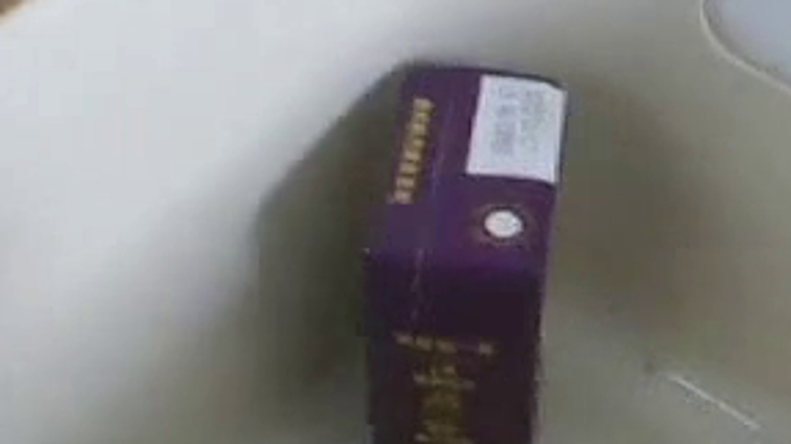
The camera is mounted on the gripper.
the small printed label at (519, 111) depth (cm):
24
